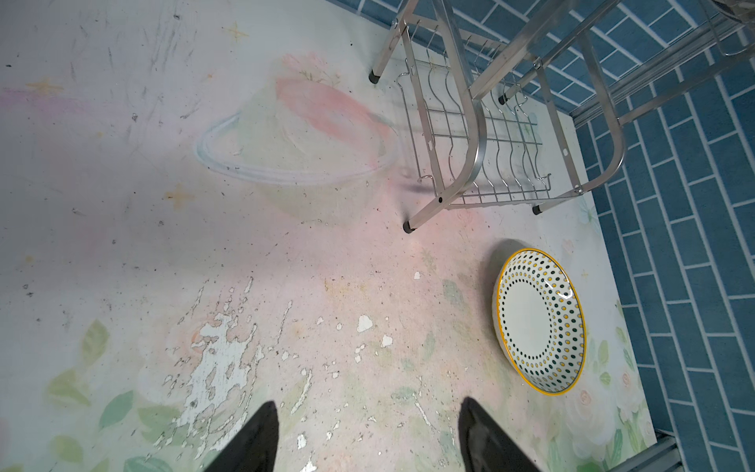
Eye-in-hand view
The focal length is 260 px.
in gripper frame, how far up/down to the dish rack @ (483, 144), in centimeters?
Go 6.0 centimeters up.

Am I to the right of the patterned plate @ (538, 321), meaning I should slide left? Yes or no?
no

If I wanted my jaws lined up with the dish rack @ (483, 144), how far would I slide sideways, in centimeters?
Something like 10.8 centimeters to the right.

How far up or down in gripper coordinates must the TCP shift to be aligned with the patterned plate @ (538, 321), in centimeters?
It's 20.6 centimeters down in the gripper's frame.

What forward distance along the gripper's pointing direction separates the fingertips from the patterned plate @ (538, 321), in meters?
0.280 meters in the pointing direction.

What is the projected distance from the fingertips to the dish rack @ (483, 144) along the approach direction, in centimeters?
Something like 20.3 centimeters.

